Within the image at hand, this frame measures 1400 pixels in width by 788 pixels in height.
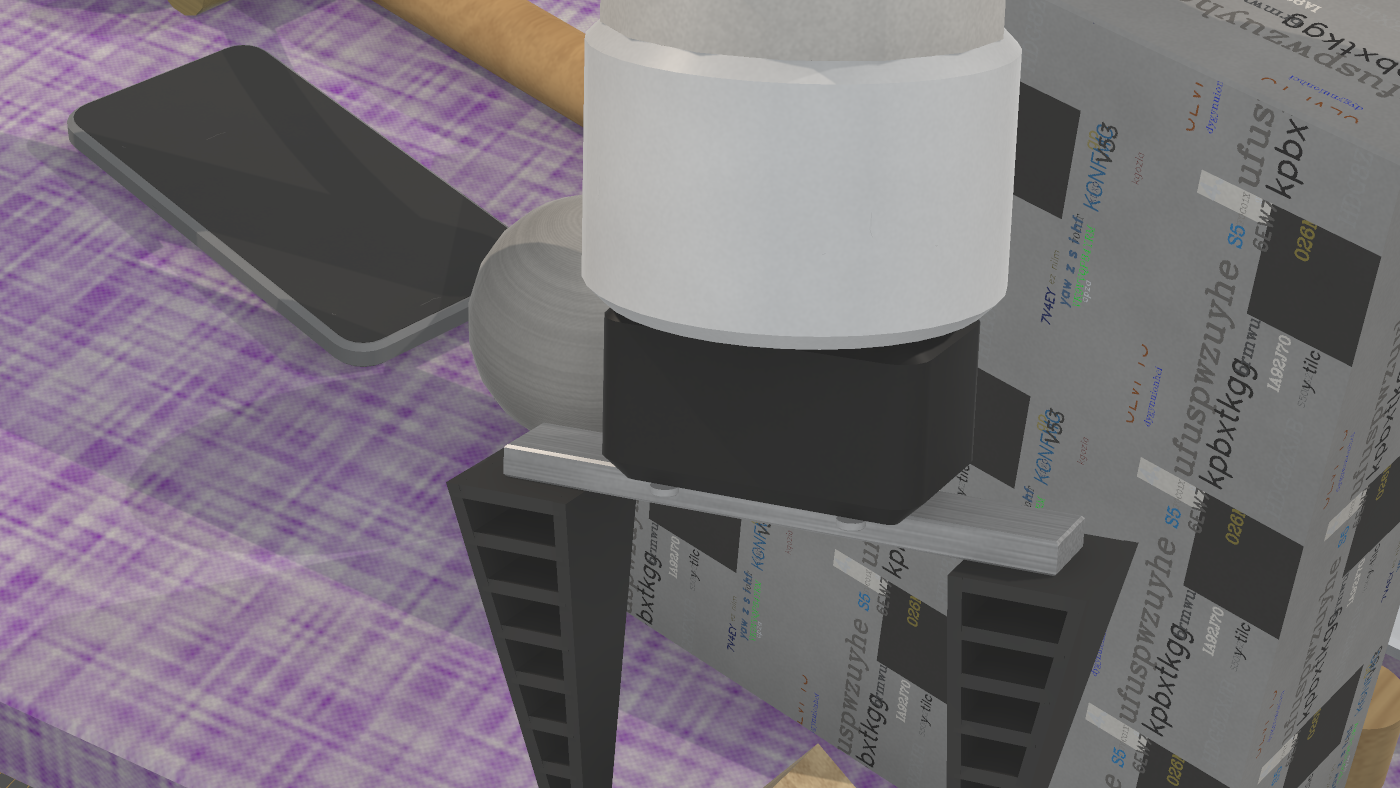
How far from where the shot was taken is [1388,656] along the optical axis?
70.2cm

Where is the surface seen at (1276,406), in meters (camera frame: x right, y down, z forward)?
(0.108, 0.002, 0.525)

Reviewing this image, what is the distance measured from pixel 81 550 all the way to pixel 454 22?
242 mm

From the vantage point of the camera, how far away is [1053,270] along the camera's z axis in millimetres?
547

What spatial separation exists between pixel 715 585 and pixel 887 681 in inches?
2.02

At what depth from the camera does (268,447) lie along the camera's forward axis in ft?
2.418

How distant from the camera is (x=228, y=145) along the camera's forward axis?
2.716 feet

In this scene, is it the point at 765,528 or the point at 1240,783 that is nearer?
the point at 1240,783

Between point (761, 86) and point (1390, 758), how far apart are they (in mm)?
311

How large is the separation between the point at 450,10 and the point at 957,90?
0.461 metres

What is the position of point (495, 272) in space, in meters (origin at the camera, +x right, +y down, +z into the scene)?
(-0.052, -0.031, 0.714)

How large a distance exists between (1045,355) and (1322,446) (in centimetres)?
6.2

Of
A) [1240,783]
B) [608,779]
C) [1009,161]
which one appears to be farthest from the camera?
[1240,783]

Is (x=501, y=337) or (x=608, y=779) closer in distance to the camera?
(x=608, y=779)

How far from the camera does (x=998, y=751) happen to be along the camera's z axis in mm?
476

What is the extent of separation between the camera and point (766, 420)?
459mm

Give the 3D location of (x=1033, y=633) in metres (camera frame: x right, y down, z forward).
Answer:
(0.054, 0.039, 0.456)

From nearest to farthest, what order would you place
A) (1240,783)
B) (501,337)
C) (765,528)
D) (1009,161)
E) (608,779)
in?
(1009,161), (608,779), (1240,783), (765,528), (501,337)

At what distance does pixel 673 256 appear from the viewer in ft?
1.435

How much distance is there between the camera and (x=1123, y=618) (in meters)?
0.579

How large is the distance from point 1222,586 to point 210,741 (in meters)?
0.243

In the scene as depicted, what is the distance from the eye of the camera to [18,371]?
29.72 inches
